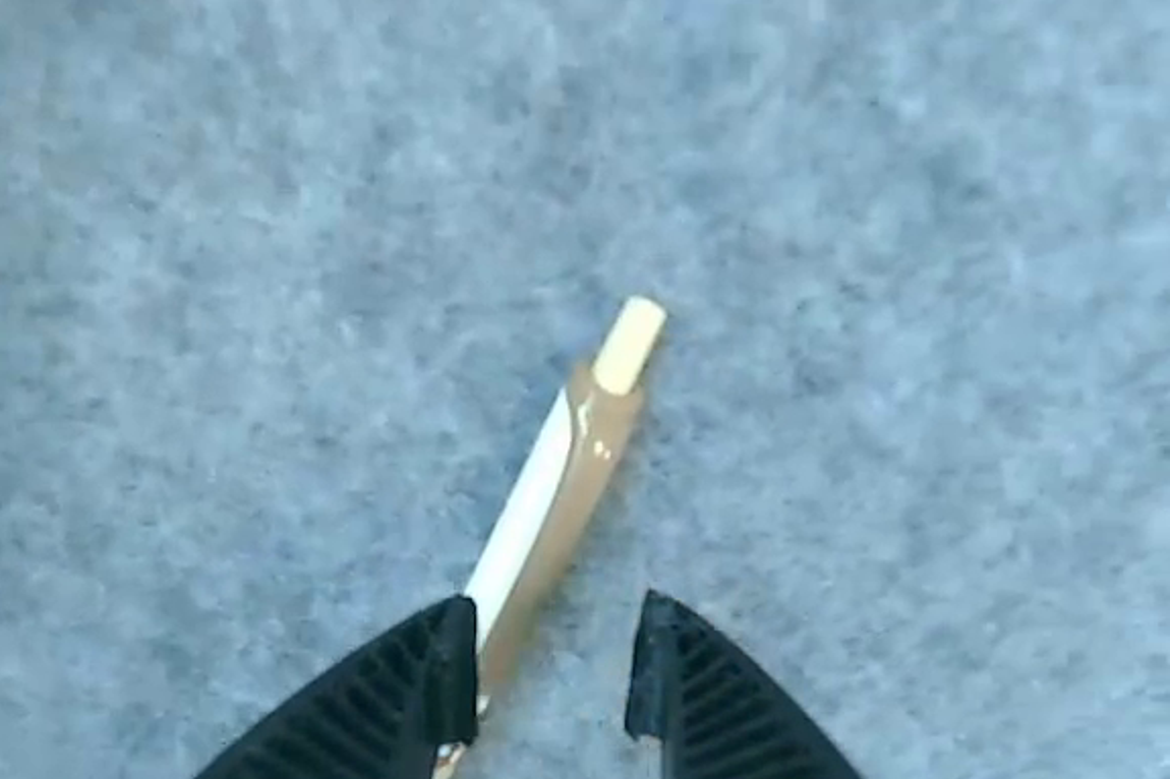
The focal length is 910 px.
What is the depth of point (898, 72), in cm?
11.3
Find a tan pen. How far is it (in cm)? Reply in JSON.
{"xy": [570, 472], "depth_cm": 12.9}
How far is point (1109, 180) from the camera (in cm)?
11.7
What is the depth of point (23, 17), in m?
0.110
